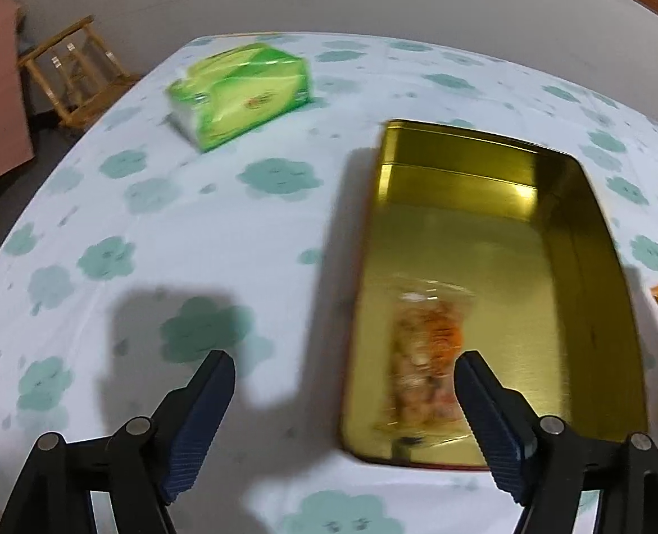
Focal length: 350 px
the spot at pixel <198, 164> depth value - 302mm.
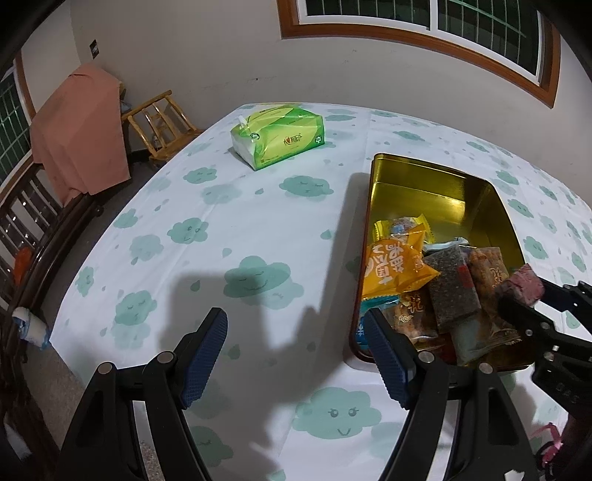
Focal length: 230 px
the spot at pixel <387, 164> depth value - 251mm.
